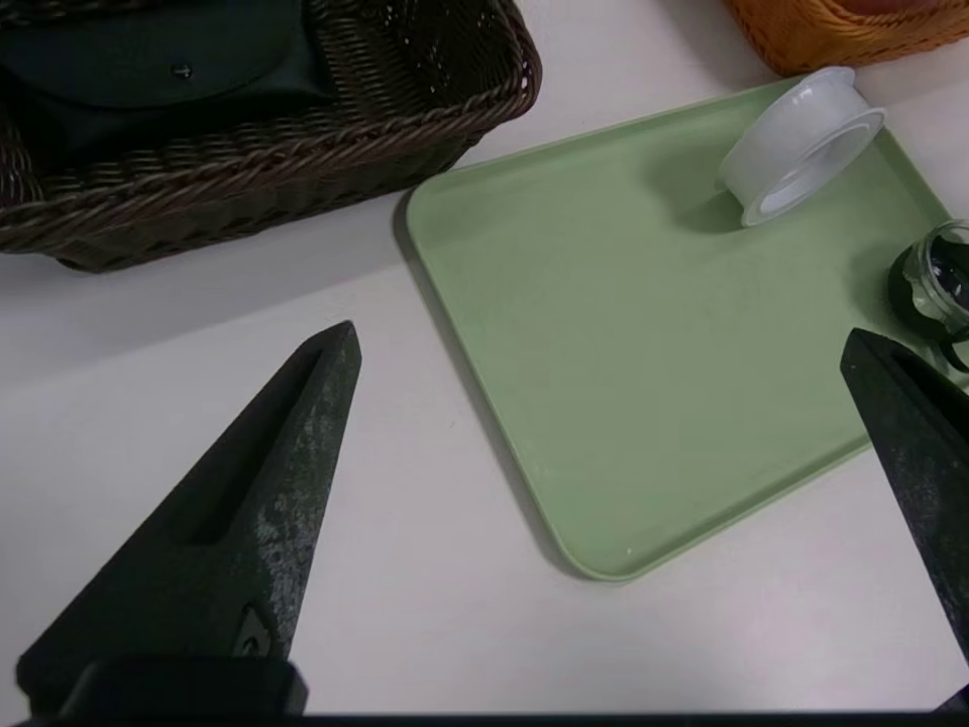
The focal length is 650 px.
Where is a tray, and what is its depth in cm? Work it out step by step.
Position in the image: (651, 319)
Endpoints: (631, 123), (800, 482)
Size in the image = sqrt((800 - 631)**2 + (482 - 123)**2) = 397 px
Real size ~ 27.0 cm
Distance from the camera = focal length * real size / size in the image = 650 * 27.0 / 397 = 44.2 cm
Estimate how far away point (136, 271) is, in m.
0.366
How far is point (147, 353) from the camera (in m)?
0.350
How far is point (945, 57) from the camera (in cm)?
57.7
